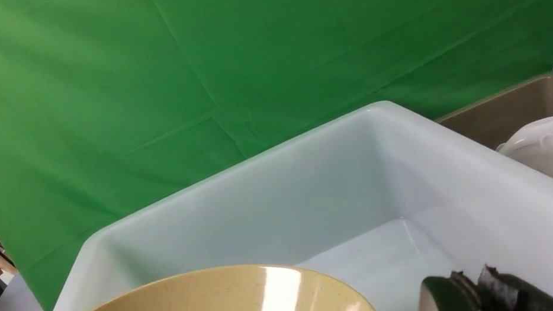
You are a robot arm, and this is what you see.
Along the viewing direction, how far away is point (0, 62)?
(A) 1388 millimetres (B) 639 millimetres
(B)
Along the viewing direction, how far away is point (184, 300)?
(A) 410 millimetres (B) 788 millimetres
(A)
Along the viewing direction, how far away is point (325, 259)?
(A) 668 millimetres (B) 424 millimetres (C) 1054 millimetres (D) 269 millimetres
(A)
Along the viewing direction, how far away is point (206, 9)?
(A) 203 millimetres (B) 114 millimetres (C) 362 millimetres (D) 645 millimetres
(D)
Along the viewing direction, how far away is point (466, 172)?
(A) 229 millimetres (B) 434 millimetres (C) 823 millimetres
(B)
Along the viewing direction, how far away is point (434, 54)?
(A) 681 millimetres (B) 1461 millimetres (C) 3136 millimetres
(A)
